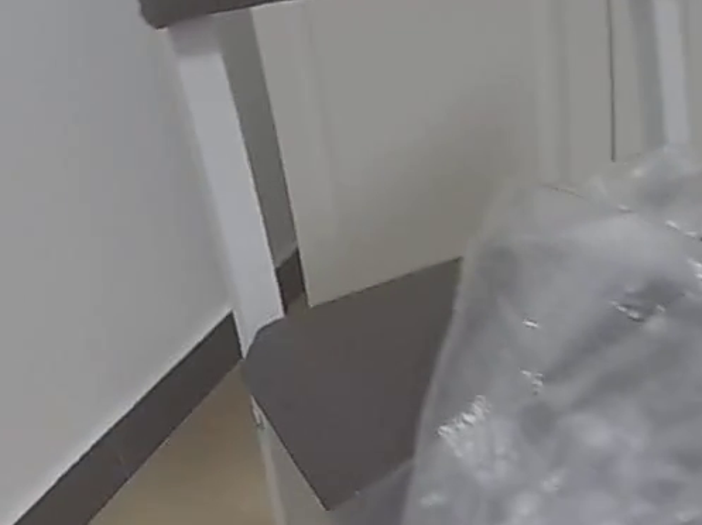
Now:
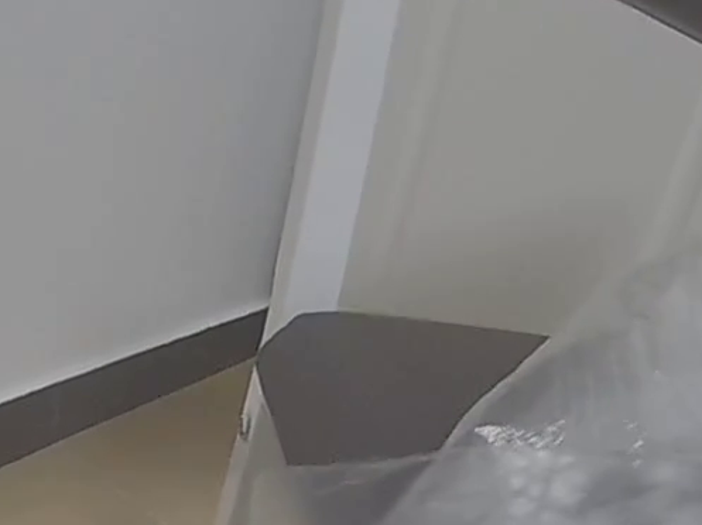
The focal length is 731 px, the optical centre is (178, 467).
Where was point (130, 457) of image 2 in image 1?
[197, 461]
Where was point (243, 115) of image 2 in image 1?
[165, 134]
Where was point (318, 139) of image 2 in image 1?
[216, 202]
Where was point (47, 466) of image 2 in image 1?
[131, 498]
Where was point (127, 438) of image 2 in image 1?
[188, 445]
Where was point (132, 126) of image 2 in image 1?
[78, 192]
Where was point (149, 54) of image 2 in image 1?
[65, 128]
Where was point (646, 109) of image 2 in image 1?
out of view
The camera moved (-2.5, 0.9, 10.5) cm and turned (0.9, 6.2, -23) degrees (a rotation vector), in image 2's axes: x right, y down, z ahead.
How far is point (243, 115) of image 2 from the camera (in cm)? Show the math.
In image 1: (165, 134)
Lens distortion: too large to triangulate
Depth ≈ 91.1 cm
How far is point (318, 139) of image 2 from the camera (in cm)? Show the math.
In image 1: (216, 202)
Lens distortion: too large to triangulate
Depth ≈ 28.8 cm
